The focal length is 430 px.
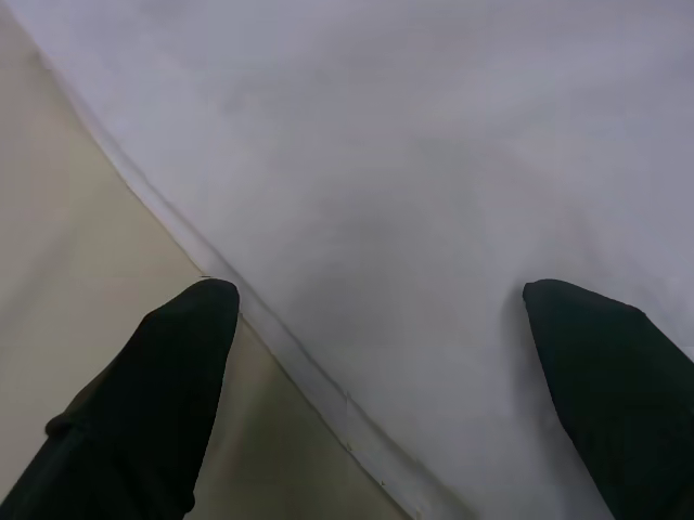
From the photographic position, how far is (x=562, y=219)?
0.10m

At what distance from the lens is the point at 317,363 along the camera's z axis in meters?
0.10

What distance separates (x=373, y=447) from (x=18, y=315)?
96 mm

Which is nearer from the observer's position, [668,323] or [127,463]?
[127,463]

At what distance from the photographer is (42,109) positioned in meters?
0.13

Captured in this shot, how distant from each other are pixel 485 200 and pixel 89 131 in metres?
0.12

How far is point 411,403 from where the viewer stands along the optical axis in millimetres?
88

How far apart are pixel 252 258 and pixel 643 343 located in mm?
81

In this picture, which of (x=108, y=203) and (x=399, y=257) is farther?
(x=108, y=203)

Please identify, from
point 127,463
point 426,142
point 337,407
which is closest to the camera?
point 127,463

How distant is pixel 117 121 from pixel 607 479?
14.9 centimetres

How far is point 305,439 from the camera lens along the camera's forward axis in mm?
91

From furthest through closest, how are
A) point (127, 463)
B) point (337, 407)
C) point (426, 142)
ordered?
1. point (426, 142)
2. point (337, 407)
3. point (127, 463)

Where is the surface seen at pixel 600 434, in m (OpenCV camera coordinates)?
(0.042, 0.029, 0.070)

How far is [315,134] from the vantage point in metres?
0.12

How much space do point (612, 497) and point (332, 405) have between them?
2.06 inches

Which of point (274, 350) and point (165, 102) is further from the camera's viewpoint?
point (165, 102)

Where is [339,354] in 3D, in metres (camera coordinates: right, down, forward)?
(-0.002, 0.021, 0.094)

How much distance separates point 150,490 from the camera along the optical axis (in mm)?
61

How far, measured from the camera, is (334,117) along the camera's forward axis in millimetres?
118

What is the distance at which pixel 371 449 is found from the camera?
0.09 metres

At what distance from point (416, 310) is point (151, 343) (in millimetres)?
55

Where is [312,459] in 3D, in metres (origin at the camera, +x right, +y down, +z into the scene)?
(-0.007, 0.042, 0.090)
